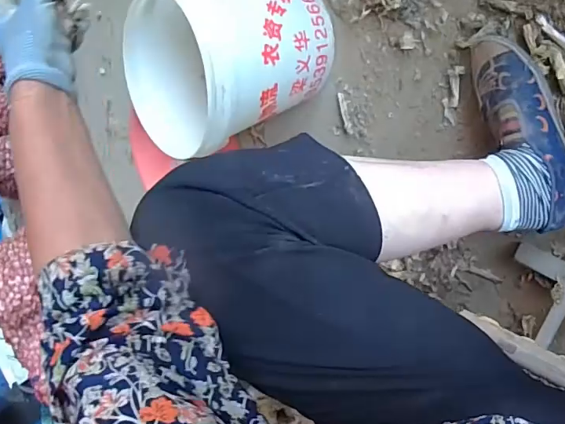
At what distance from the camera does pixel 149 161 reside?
3.571ft

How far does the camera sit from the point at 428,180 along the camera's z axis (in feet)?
1.411

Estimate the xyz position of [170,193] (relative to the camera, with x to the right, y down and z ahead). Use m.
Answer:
(-0.095, -0.016, 0.400)

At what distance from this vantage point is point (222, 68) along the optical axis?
569 mm

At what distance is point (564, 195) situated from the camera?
0.458 meters

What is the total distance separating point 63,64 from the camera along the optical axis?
34.7 cm

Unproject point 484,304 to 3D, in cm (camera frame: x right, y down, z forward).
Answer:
(29.9, 13.8, 66.7)

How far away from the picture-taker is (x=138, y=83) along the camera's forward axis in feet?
2.400

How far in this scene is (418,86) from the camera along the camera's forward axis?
0.614 meters

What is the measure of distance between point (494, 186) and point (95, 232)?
0.364 meters

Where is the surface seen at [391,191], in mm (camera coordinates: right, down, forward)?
(95, -18, 415)

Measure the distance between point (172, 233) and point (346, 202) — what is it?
0.145 meters

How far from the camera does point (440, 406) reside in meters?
0.355

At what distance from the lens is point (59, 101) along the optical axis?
0.330 metres
